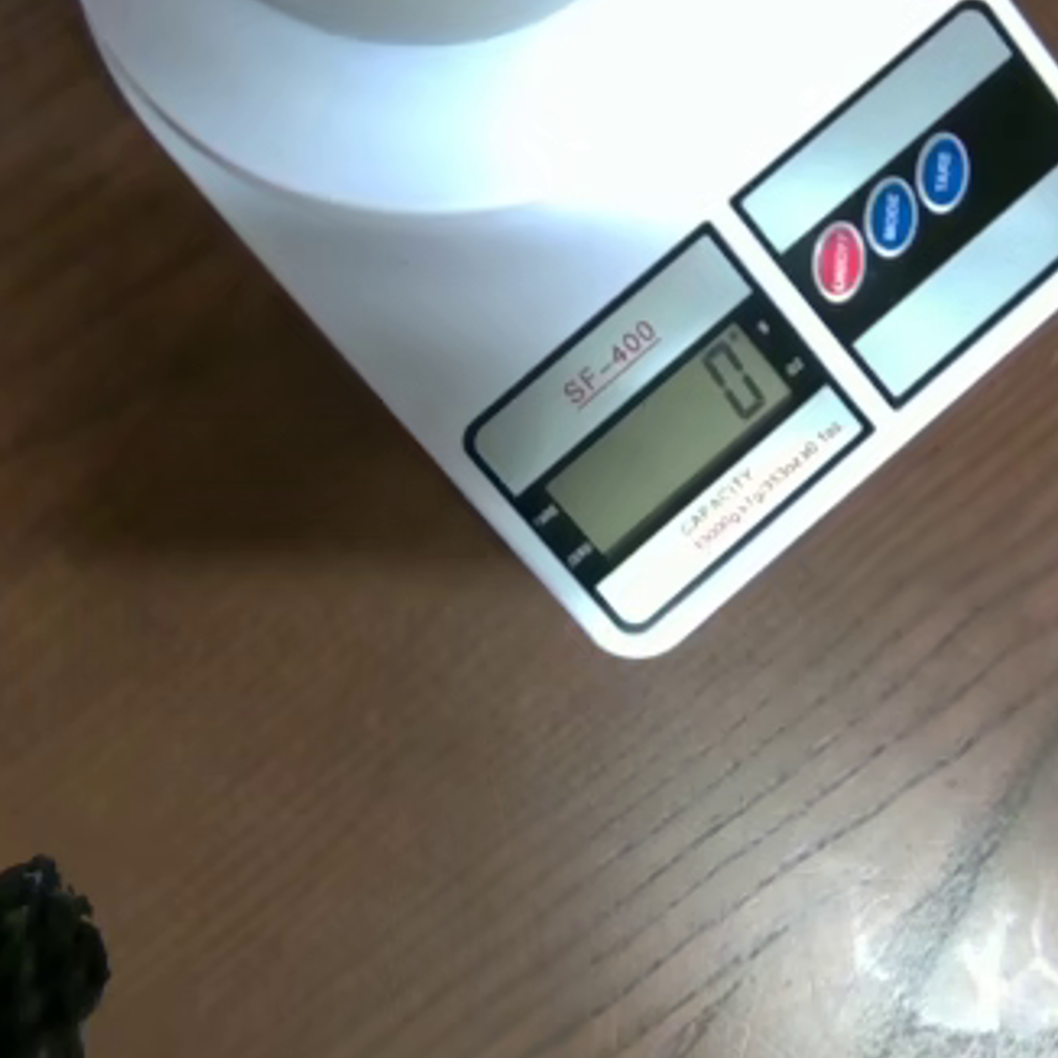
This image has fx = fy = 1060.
The span of the display from edge to edge is 2 cm.
The maximum extent of the display is roughly 5 cm.
